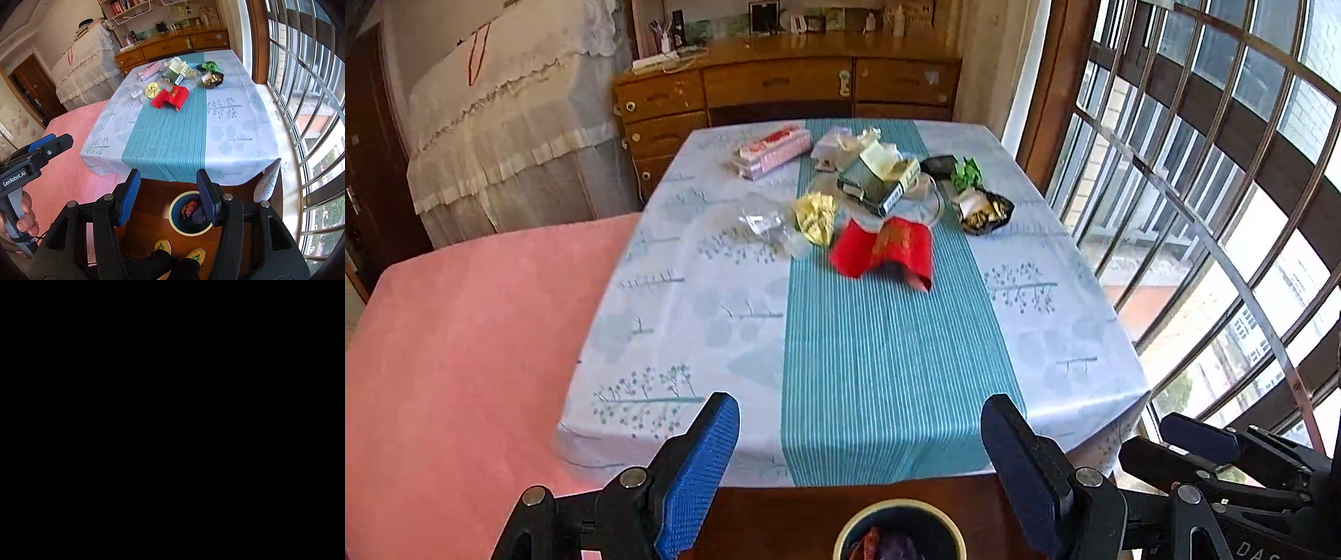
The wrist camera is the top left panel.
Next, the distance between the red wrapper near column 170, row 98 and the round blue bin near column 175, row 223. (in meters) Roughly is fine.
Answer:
Roughly 0.61 m in a straight line.
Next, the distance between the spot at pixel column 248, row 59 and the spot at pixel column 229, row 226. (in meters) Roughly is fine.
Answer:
Roughly 0.99 m in a straight line.
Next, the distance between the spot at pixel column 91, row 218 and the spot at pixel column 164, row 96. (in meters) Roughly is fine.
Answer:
Roughly 0.43 m in a straight line.
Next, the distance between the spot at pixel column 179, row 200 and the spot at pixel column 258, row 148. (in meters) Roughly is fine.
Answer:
Roughly 0.53 m in a straight line.
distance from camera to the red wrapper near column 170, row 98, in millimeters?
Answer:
I'd say 388 mm.
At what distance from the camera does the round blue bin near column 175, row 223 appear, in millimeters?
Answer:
I'd estimate 587 mm.
